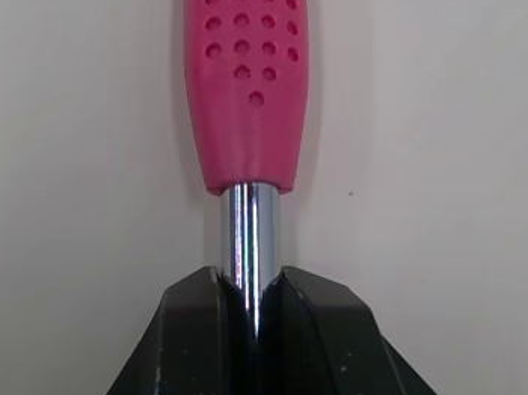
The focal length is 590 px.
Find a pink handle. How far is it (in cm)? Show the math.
Pixel: (245, 58)
Endpoints: (186, 33), (305, 33)
Apparent size = 305 - 186 = 119 px
True size ≈ 2.1 cm
Depth = focal length × true size / apparent size = 590 × 2.1 / 119 = 10.4 cm
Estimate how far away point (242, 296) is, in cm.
9.3
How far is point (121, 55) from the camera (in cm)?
10.9
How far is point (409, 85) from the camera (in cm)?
11.1
